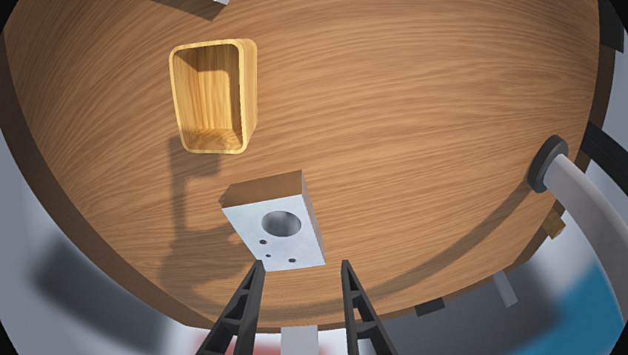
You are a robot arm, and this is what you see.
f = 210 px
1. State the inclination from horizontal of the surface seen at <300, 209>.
0°.
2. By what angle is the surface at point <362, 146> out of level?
0°.
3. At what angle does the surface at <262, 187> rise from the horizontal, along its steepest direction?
90°.
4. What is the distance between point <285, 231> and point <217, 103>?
5 inches.
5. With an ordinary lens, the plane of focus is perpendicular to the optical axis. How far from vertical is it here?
53°.
